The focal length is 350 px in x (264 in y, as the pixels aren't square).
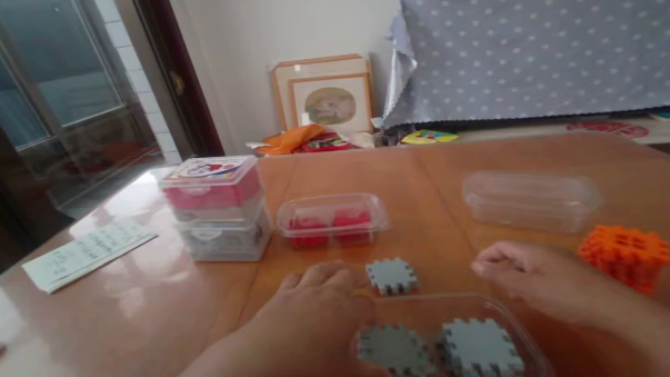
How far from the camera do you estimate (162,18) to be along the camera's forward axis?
1.212m

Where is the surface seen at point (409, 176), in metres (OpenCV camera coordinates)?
(0.150, -0.039, 0.766)

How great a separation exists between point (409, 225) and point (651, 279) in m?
0.278

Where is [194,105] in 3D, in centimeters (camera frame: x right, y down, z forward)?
(-64.7, -50.1, 150.2)

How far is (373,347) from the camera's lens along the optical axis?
386mm

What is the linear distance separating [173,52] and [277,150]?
2.338ft

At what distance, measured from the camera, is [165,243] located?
0.641 metres

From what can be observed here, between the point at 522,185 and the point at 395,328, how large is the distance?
346 millimetres

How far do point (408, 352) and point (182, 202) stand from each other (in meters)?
0.344

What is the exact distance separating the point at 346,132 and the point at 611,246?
1272 millimetres

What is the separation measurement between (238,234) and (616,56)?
62.78 inches

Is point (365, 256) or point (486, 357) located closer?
point (486, 357)

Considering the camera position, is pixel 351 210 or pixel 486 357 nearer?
pixel 486 357

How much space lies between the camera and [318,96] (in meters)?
1.617

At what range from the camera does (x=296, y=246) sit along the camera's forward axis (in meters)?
0.569

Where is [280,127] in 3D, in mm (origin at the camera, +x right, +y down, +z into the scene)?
(-292, -425, 1791)

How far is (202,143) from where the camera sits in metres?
1.612

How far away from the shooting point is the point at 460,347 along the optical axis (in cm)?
37.2

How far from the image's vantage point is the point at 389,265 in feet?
1.664

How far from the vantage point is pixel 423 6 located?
3.793 ft

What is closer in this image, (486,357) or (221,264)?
(486,357)
